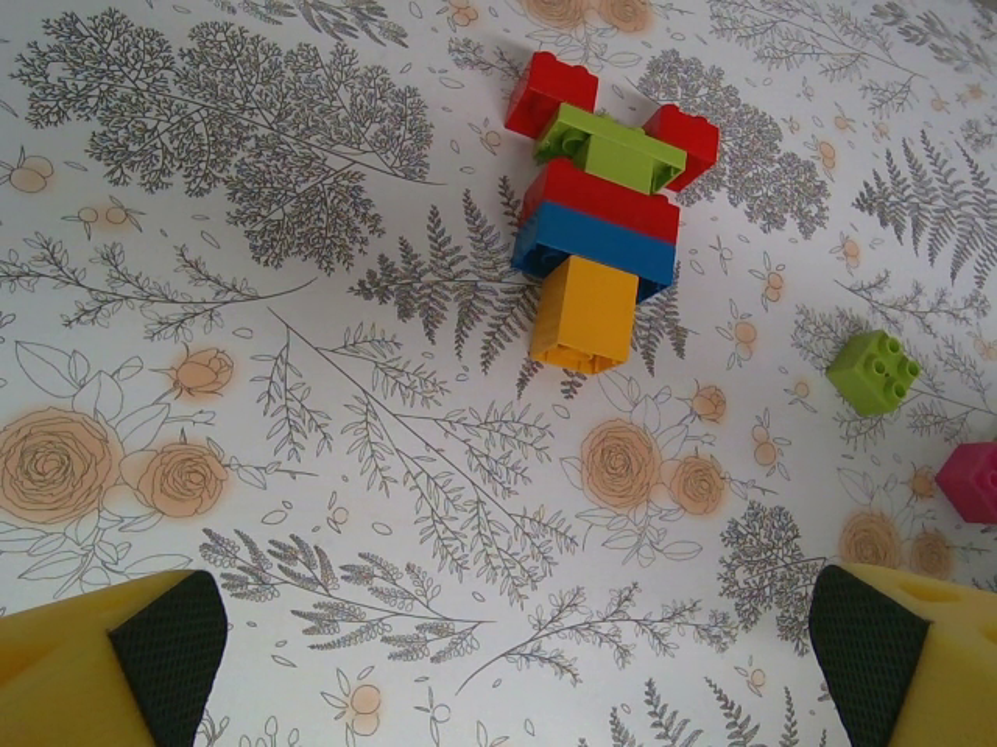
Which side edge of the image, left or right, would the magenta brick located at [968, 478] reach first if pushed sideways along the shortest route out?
right
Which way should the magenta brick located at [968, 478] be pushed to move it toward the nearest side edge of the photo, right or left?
right
